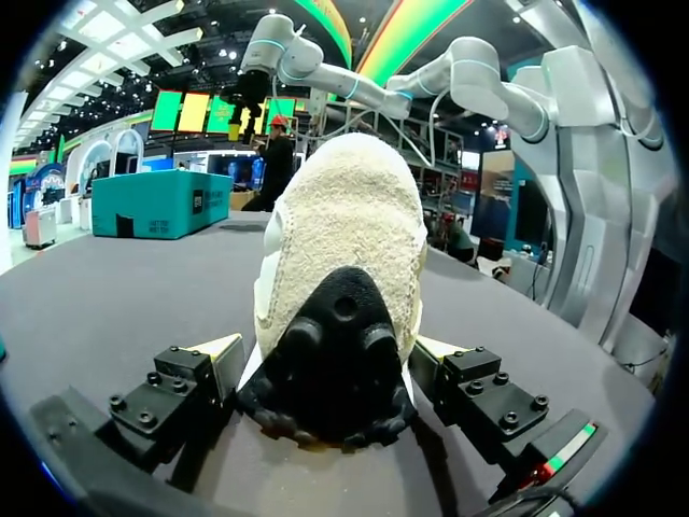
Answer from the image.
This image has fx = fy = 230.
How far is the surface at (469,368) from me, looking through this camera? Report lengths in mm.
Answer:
60
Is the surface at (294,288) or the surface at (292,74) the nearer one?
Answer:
surface at (294,288)
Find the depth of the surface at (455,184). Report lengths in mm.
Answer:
2499
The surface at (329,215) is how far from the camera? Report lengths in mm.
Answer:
61
